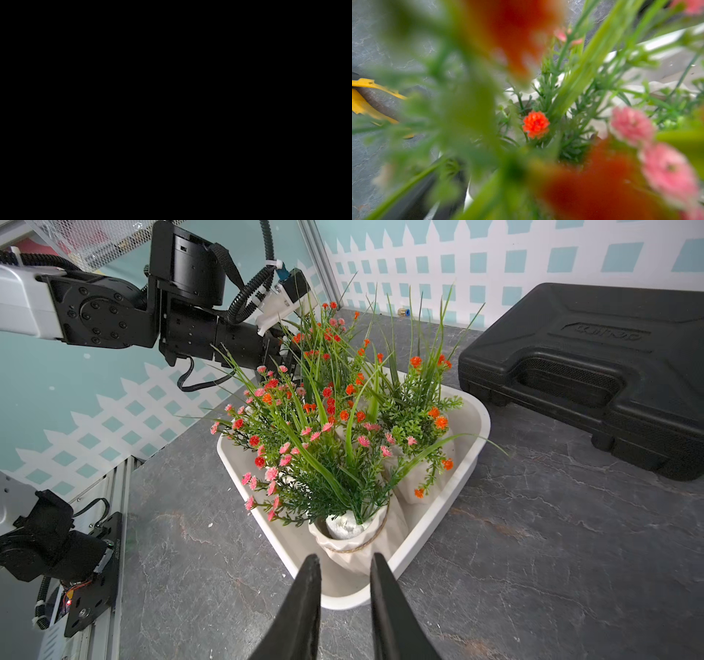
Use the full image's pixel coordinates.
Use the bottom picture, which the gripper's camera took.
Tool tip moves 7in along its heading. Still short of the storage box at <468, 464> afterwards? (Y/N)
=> N
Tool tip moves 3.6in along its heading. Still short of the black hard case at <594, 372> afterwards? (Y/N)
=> Y
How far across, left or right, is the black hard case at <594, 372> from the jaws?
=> 9.8in to the right
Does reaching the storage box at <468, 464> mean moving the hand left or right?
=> right
